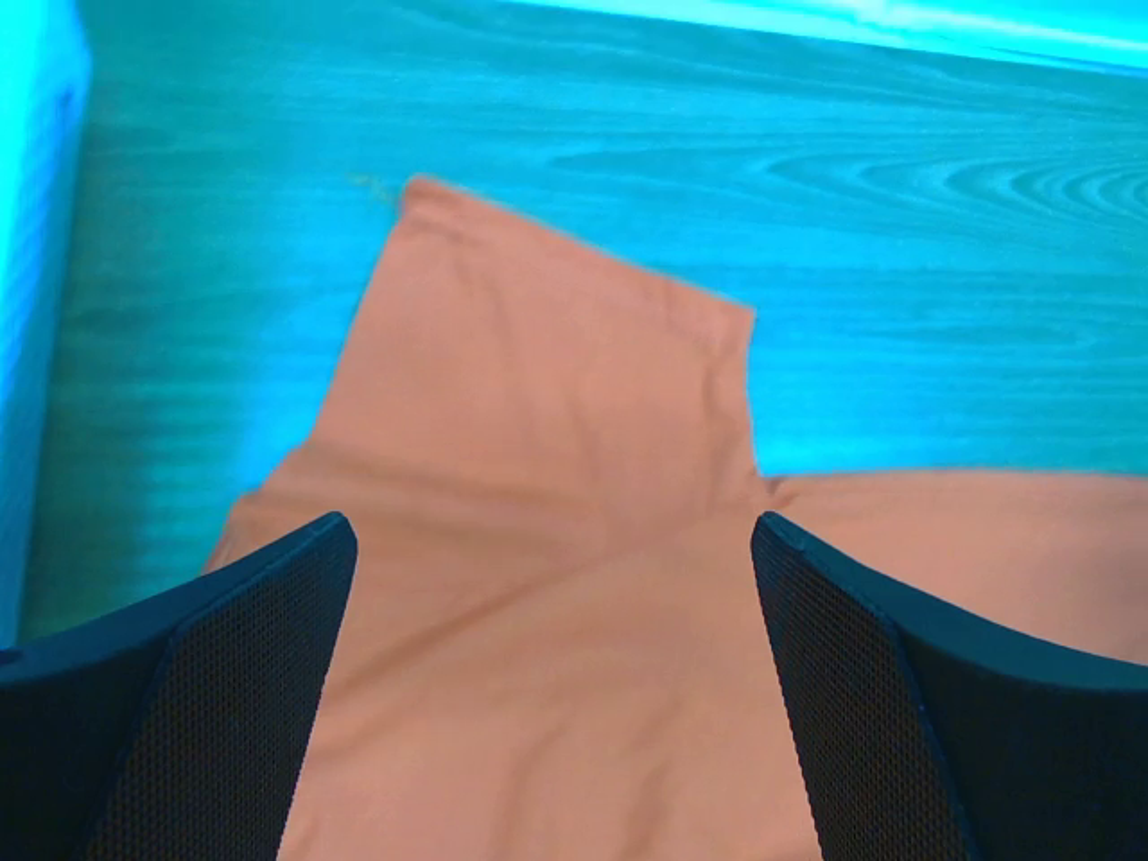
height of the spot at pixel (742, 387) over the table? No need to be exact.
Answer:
0 millimetres.
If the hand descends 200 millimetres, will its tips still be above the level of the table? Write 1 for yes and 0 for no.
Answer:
0.
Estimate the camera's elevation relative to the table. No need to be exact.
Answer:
284 millimetres.
